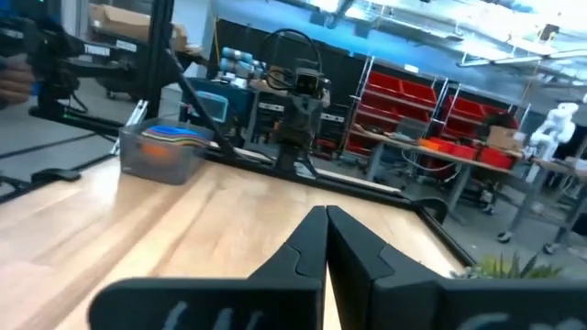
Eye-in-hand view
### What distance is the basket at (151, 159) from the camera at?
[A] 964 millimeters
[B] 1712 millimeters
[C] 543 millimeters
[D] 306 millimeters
[C]

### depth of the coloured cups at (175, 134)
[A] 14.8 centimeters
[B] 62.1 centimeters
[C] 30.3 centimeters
[B]

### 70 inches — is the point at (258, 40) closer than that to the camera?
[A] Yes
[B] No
[B]

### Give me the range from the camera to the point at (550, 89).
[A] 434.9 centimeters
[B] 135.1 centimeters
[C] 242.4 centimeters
[A]

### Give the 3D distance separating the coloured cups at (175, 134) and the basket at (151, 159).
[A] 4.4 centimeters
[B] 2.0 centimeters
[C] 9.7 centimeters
[C]

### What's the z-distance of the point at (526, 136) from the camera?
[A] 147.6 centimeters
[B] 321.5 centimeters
[B]

